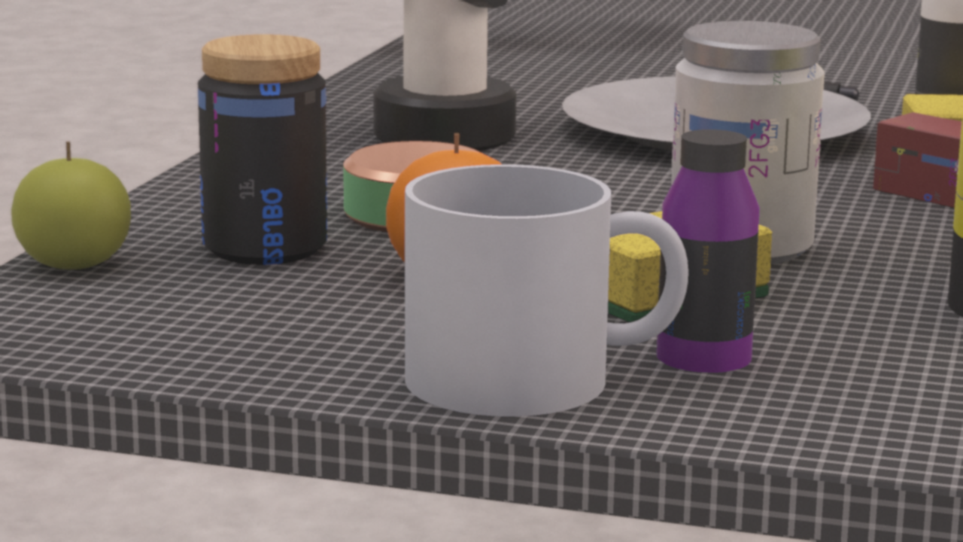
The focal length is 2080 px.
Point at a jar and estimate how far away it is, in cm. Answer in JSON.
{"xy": [262, 148], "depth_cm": 109.3}
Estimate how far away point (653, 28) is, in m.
1.783
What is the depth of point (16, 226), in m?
1.087
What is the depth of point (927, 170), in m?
1.251
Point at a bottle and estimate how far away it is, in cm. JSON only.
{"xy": [713, 254], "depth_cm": 94.8}
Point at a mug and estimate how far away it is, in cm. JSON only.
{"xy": [519, 287], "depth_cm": 89.2}
